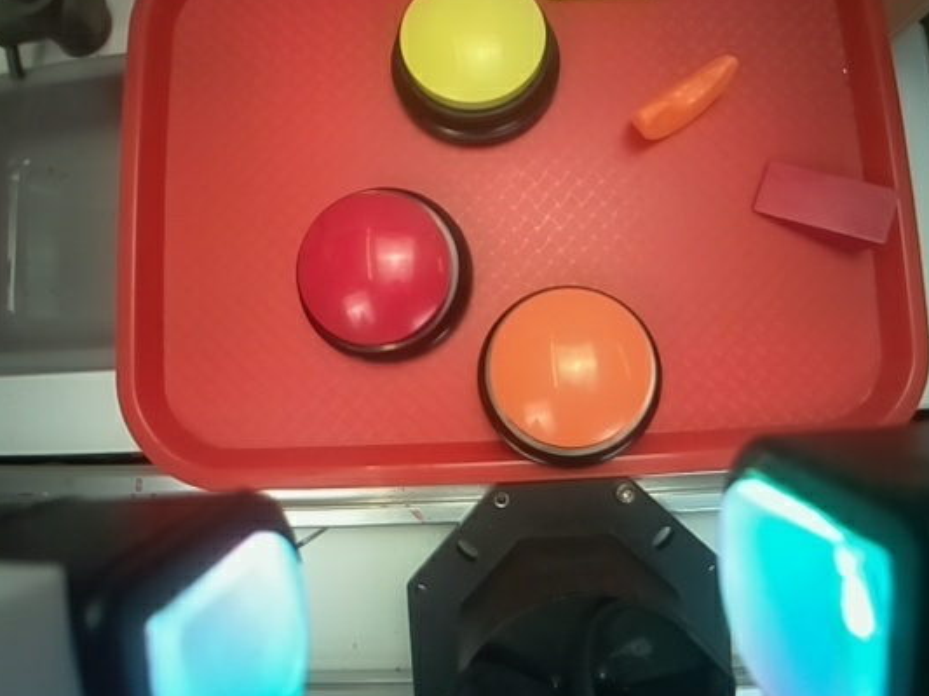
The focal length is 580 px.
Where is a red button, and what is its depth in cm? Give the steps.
Location: (382, 269)
Edges: (297, 274), (469, 274)
Span in pixels = 469 − 297 = 172 px
Real span ≈ 8.0 cm
Depth = focal length × real span / span in pixels = 580 × 8.0 / 172 = 27.0 cm
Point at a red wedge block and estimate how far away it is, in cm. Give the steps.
Location: (828, 203)
Edges: (761, 184), (892, 221)
Span in pixels = √((892 − 761)² + (221 − 184)²) = 136 px
Real span ≈ 6.6 cm
Depth = focal length × real span / span in pixels = 580 × 6.6 / 136 = 28.1 cm
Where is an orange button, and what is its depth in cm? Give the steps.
Location: (567, 370)
Edges: (481, 367), (660, 381)
Span in pixels = √((660 − 481)² + (381 − 367)²) = 180 px
Real span ≈ 7.9 cm
Depth = focal length × real span / span in pixels = 580 × 7.9 / 180 = 25.5 cm
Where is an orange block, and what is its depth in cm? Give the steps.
Location: (687, 98)
Edges: (638, 132), (738, 68)
Span in pixels = √((738 − 638)² + (132 − 68)²) = 119 px
Real span ≈ 6.0 cm
Depth = focal length × real span / span in pixels = 580 × 6.0 / 119 = 29.2 cm
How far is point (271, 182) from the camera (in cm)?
29.8
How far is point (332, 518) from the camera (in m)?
0.286
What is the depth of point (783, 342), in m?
0.296
